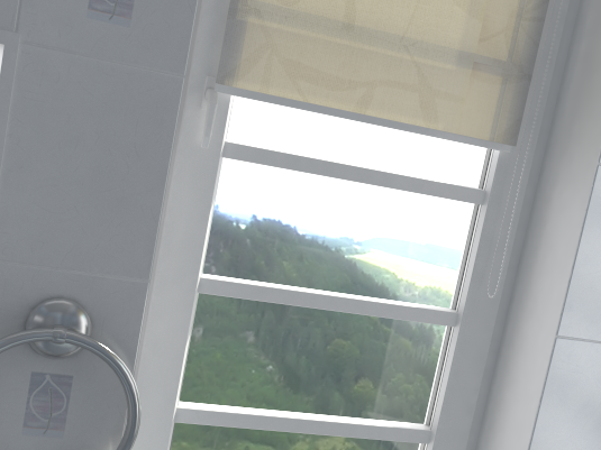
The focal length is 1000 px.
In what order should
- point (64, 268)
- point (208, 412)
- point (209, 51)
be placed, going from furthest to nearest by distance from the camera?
1. point (208, 412)
2. point (209, 51)
3. point (64, 268)

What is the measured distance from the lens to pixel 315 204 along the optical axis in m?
1.90

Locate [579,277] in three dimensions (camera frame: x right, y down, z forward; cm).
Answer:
(52, 10, 183)

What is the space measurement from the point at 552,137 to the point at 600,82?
0.59 ft

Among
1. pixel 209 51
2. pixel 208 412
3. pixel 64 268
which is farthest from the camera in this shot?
pixel 208 412

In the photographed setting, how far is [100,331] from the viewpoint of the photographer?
164cm

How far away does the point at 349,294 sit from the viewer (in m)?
1.95

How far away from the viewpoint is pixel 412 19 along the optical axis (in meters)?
1.85

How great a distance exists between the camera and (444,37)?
187 cm

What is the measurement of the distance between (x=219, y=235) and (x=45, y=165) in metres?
0.39

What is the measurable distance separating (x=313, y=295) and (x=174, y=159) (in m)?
0.37

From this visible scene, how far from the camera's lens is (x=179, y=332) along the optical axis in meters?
1.86

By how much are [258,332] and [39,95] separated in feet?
2.04

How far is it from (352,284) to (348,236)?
0.10 meters

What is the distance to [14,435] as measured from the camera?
5.36ft

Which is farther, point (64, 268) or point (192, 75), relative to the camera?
point (192, 75)

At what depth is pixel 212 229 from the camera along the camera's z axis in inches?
73.2

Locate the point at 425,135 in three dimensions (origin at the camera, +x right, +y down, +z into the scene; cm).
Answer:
(24, -17, 189)

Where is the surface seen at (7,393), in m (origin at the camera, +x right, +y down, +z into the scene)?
(-0.46, 0.27, 1.62)

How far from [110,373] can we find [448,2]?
0.90 m

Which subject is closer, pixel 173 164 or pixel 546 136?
pixel 173 164

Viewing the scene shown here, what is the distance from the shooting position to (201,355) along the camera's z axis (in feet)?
6.22

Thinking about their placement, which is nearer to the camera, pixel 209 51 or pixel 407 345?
pixel 209 51
